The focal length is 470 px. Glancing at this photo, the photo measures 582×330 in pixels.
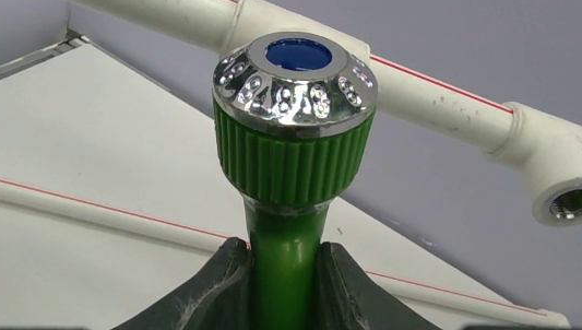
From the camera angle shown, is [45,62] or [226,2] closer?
[226,2]

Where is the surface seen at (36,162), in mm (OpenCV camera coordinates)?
(-319, -3, 590)

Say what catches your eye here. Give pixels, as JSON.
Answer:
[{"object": "water faucet", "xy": [292, 136]}]

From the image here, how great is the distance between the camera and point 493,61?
23.41 inches

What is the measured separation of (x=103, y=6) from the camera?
201mm

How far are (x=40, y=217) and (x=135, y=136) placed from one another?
19.4 centimetres

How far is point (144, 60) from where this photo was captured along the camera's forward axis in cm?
79.9

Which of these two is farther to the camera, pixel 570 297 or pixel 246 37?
pixel 570 297

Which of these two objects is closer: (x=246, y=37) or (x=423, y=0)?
(x=246, y=37)

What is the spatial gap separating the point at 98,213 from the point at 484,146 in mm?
449

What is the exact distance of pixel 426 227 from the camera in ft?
2.467

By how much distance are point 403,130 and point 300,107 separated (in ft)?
1.996

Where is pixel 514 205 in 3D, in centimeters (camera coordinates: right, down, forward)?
(32.4, 6.0, 67.8)

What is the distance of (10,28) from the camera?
2.366ft

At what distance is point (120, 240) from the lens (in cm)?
55.2

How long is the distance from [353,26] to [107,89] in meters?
0.388

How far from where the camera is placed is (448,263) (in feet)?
2.461

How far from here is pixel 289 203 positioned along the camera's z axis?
0.112 metres
